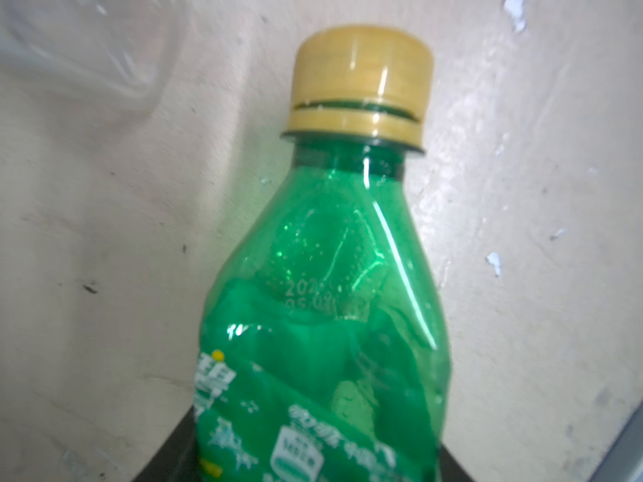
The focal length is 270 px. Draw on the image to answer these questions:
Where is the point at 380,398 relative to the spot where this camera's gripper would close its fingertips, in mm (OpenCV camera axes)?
(22, -14, -31)

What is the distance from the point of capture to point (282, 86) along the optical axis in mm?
94

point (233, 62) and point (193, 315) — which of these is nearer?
point (233, 62)

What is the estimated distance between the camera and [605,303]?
0.387 feet

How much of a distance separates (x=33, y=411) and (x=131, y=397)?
5.6 cm

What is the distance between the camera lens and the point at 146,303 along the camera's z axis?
0.11 meters

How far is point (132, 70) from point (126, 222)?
5.4 centimetres

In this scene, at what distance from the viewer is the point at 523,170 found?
10.4 centimetres

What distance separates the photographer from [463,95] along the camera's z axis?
0.319ft

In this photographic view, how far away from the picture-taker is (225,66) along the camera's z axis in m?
0.09

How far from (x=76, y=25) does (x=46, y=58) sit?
0.66 inches

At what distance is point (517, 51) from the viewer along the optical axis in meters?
0.10

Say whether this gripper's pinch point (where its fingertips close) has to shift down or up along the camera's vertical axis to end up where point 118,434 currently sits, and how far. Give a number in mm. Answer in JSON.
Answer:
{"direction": "down", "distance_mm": 44}

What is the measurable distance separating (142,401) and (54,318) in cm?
5.5

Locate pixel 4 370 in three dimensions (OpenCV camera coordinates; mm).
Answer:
(-156, 60, 122)

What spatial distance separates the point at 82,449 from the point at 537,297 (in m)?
0.23

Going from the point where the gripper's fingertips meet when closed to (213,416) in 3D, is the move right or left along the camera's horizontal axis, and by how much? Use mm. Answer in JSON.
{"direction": "left", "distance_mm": 17}

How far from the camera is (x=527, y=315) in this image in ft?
0.39

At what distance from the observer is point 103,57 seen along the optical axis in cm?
8.9

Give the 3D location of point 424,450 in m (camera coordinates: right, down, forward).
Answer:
(0.023, 0.044, 0.064)

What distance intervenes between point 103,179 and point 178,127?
0.04 meters

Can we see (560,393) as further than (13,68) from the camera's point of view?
Yes

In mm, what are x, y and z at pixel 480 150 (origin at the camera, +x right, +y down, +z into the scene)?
(57, -31, 102)

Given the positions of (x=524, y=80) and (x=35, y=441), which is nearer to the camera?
(x=524, y=80)

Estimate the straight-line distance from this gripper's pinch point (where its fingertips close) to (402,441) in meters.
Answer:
0.04
